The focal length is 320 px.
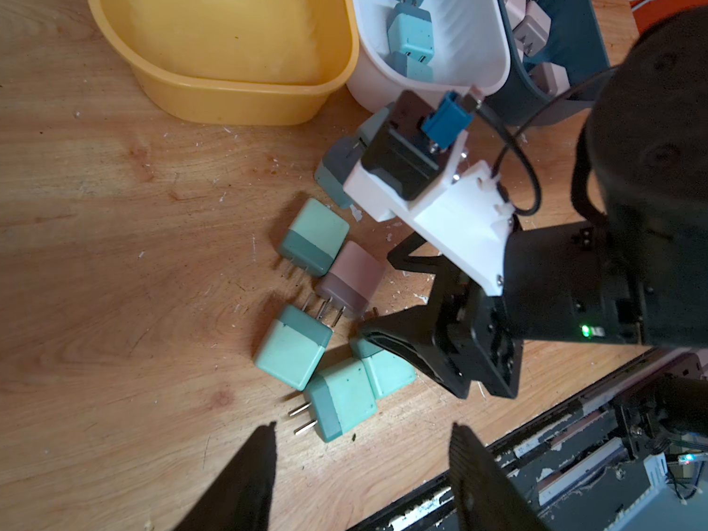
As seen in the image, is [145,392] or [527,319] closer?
[527,319]

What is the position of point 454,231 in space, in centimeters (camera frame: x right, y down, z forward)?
(4.6, -1.4, 14.3)

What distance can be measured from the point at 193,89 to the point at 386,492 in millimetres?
305

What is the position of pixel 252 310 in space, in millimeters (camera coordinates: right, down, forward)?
(-76, 32, 241)

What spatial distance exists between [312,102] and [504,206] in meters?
0.15

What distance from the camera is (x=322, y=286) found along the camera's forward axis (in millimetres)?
238

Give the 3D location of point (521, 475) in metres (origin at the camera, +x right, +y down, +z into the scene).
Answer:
(0.166, 0.195, 0.312)

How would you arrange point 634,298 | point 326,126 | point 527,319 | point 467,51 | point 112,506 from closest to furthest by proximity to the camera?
point 634,298
point 527,319
point 112,506
point 326,126
point 467,51

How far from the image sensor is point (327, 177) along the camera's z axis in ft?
0.84

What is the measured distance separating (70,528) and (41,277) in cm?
13.9

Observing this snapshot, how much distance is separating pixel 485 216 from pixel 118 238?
23.3cm

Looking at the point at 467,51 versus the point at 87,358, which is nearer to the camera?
the point at 87,358

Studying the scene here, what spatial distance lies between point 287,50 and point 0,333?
0.28 metres

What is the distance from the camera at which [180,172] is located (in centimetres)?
23.7

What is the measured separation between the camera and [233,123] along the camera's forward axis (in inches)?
9.65

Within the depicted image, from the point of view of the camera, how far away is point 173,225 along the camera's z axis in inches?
9.05

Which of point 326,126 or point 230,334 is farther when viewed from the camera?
point 326,126

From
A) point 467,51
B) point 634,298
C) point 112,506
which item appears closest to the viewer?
point 634,298

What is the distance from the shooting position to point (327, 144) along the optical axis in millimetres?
286

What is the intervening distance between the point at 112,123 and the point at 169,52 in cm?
6.8

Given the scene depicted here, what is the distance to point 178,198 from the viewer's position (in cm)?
23.3

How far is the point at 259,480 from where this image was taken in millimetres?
83

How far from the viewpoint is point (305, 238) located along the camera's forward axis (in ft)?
0.78
